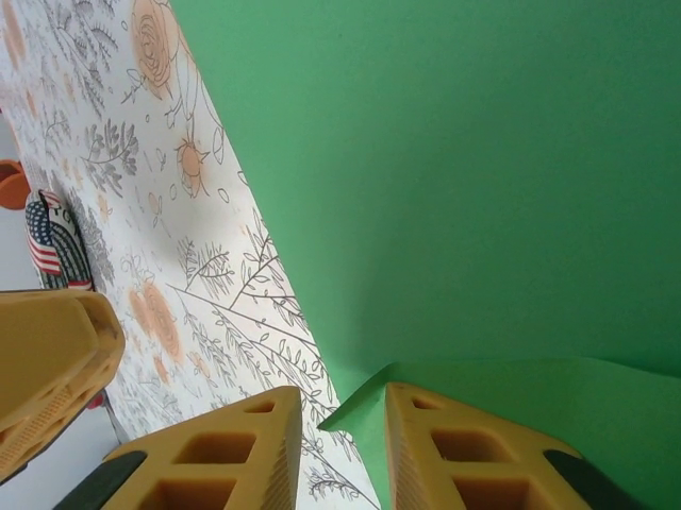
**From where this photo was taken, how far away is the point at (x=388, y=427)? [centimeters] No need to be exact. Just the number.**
9

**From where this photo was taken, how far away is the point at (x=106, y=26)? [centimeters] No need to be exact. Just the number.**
15

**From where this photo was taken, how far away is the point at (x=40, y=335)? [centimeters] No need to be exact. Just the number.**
9

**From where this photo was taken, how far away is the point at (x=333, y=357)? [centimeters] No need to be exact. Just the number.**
11

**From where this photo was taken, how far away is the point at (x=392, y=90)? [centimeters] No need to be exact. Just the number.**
7

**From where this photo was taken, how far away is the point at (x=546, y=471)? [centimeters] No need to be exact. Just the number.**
6

